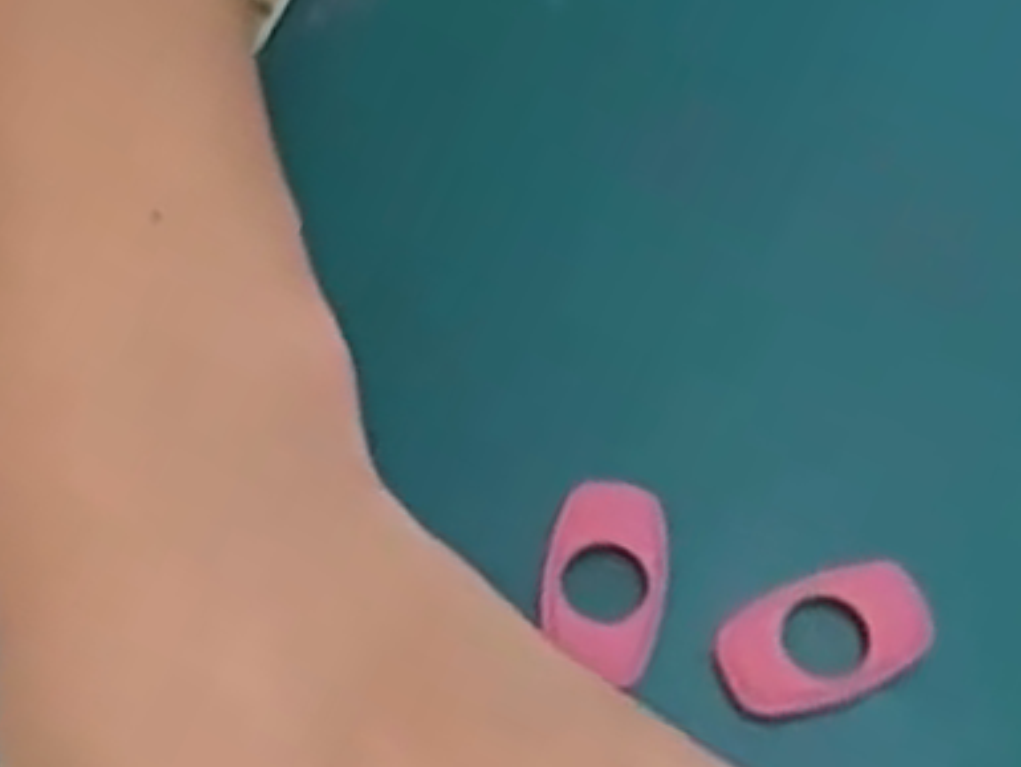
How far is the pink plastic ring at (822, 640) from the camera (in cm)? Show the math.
Edge pixels: (718, 679), (930, 605)
Real span ≈ 3.4 cm
Span in pixels = √((930 - 718)² + (679 - 605)²) = 225 px
Focal length ≈ 1840 px
Distance from the camera = focal length × real span / span in pixels = 1840 × 3.4 / 225 = 27.8 cm
